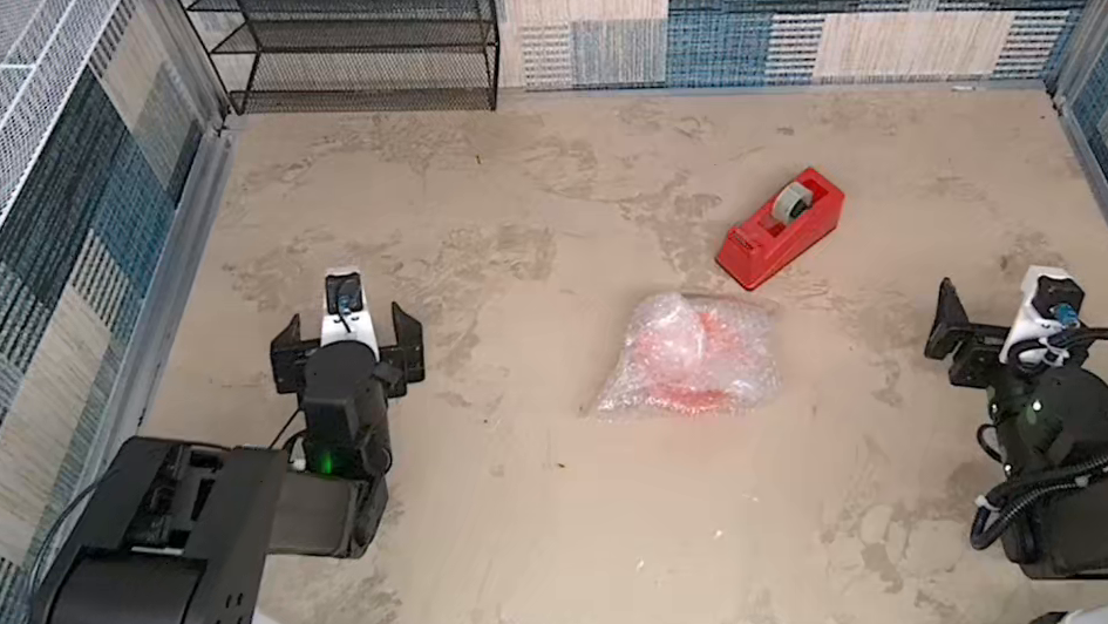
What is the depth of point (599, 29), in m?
1.189
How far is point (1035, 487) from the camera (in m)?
0.718
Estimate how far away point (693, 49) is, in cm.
122.4
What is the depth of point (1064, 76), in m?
1.236
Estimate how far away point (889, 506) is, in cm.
87.4
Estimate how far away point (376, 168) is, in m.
1.164
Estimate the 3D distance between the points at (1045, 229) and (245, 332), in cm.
96.2
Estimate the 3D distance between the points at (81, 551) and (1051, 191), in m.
1.085
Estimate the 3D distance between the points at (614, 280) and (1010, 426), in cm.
44.3
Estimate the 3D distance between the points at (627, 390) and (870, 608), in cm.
29.6
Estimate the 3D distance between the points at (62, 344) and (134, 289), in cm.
16.0
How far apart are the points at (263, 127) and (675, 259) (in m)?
0.597
